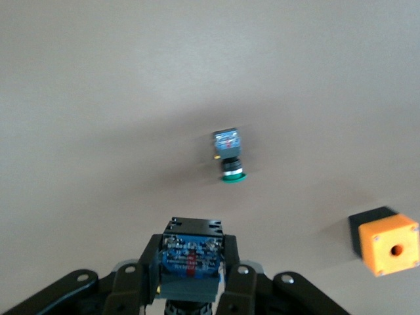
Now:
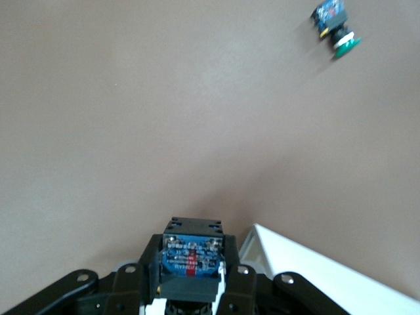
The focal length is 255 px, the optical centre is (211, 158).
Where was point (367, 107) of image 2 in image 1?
[238, 229]
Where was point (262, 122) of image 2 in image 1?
[136, 210]
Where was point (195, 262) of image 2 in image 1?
moved
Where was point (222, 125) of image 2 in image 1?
[96, 200]
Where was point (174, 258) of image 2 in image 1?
moved
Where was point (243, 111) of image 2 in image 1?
[120, 195]
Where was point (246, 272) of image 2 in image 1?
on the gripper
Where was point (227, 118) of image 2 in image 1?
[103, 195]
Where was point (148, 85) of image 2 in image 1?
[26, 136]
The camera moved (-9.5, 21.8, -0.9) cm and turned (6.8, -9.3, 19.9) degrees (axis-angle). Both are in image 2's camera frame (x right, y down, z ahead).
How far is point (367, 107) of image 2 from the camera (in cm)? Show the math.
Same point in image 1: (238, 229)
Lens distortion: small
Corrected for the turn = (238, 229) rotated by (-6.8, 9.3, -19.9) degrees = (312, 244)
Disparity in y = 244 - 107 = 137 px
Pixels from centre = 244 - 158 = 86 px
Depth = (focal length · move down - pixels from centre · move ahead) / disparity = (255 · 21.8 - 86 · (-0.9)) / 137 = (5559 - (-77.4)) / 137 = 5636.4 / 137 = 41.1 cm
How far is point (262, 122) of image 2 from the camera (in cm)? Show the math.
Same point in image 1: (136, 210)
Lens distortion: small
Corrected for the turn = (136, 210) rotated by (-6.8, 9.3, -19.9) degrees = (204, 256)
Disparity in y = 256 - 122 = 134 px
Pixels from centre = 256 - 158 = 98 px
Depth = (focal length · move down - pixels from centre · move ahead) / disparity = (255 · 21.8 - 98 · (-0.9)) / 134 = (5559 - (-88.2)) / 134 = 5647.2 / 134 = 42.1 cm
